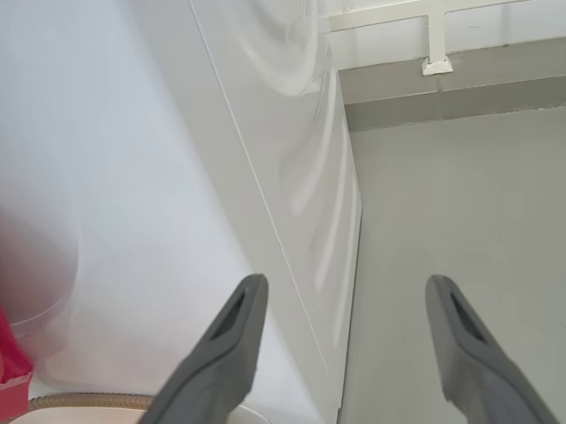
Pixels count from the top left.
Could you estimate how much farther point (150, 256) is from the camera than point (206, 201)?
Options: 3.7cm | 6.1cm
3.7cm
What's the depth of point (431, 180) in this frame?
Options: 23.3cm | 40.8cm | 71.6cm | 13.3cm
71.6cm
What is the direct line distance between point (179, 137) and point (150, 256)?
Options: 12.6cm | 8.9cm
8.9cm
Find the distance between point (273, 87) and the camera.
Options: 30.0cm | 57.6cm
30.0cm
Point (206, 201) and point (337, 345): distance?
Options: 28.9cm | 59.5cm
28.9cm
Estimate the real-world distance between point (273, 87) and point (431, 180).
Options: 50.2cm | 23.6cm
50.2cm
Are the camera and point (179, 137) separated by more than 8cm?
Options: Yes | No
Yes
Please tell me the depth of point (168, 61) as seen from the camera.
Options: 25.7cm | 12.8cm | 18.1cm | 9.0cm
18.1cm
